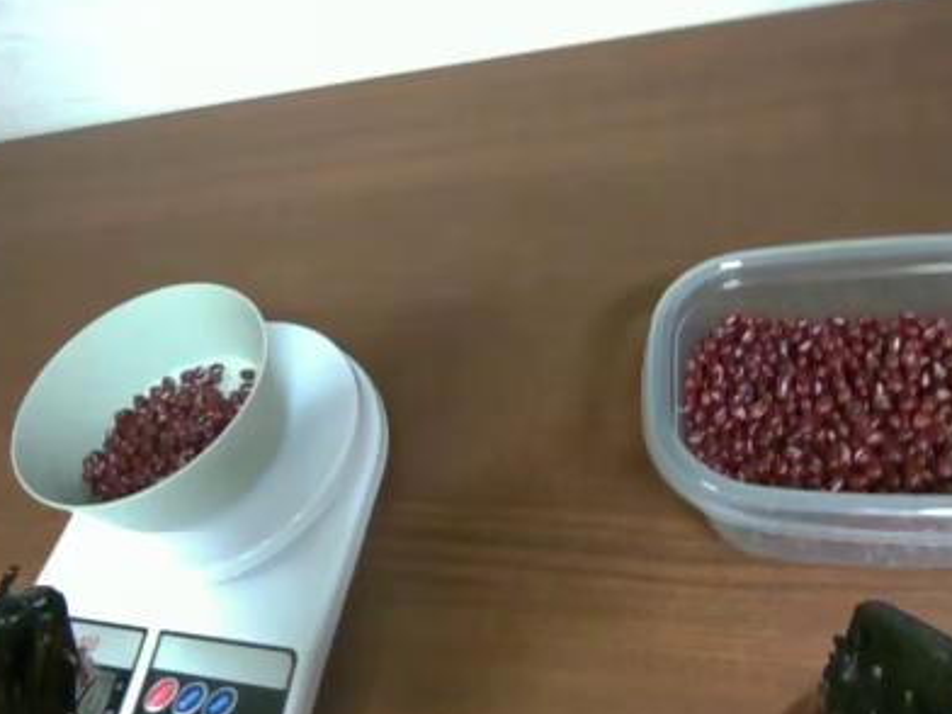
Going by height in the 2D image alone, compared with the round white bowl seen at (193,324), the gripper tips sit lower.
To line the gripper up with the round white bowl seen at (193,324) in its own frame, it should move 0.135 meters left and 0.079 meters down.
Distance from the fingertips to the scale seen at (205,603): 0.274 meters.
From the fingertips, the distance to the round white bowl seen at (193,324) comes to 0.324 meters.
